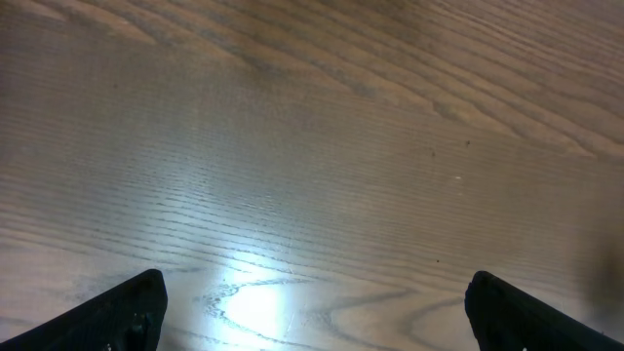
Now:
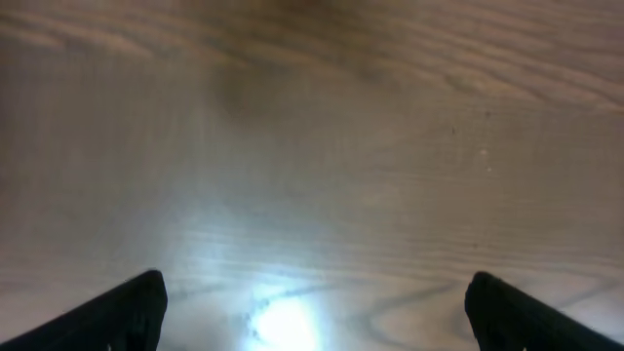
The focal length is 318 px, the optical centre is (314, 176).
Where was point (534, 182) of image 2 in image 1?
[499, 211]
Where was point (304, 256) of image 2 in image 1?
[277, 251]
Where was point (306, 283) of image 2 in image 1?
[275, 275]
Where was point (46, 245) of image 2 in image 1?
[30, 210]
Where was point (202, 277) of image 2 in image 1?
[178, 258]
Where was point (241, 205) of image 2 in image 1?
[224, 196]
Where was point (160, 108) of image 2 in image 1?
[157, 95]
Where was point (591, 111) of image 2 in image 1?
[561, 153]
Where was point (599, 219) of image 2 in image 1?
[549, 251]
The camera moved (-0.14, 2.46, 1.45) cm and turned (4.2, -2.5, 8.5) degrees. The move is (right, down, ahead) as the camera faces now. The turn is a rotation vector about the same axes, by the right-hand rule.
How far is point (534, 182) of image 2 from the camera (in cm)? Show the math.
Same point in image 1: (499, 211)
Lens distortion: small
Without the rotation = (499, 211) rotated by (-4.2, 2.5, -8.5) degrees = (525, 206)
Parallax in y = 206 - 182 = 24 px
Pixels from centre = 206 - 176 = 30 px
Depth = (focal length * move down - pixels from centre * move ahead) / parallax = (318 * 2.46 - 30 * 1.45) / 24 = (782.28 - 43.5) / 24 = 738.78 / 24 = 30.8 cm
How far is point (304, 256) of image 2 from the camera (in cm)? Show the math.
Same point in image 1: (277, 251)
Lens distortion: small
Without the rotation = (277, 251) rotated by (-4.2, 2.5, -8.5) degrees = (304, 279)
Parallax in y = 279 - 256 = 23 px
Pixels from centre = 279 - 176 = 103 px
Depth = (focal length * move down - pixels from centre * move ahead) / parallax = (318 * 2.46 - 103 * 1.45) / 23 = (782.28 - 149.35) / 23 = 632.93 / 23 = 27.5 cm
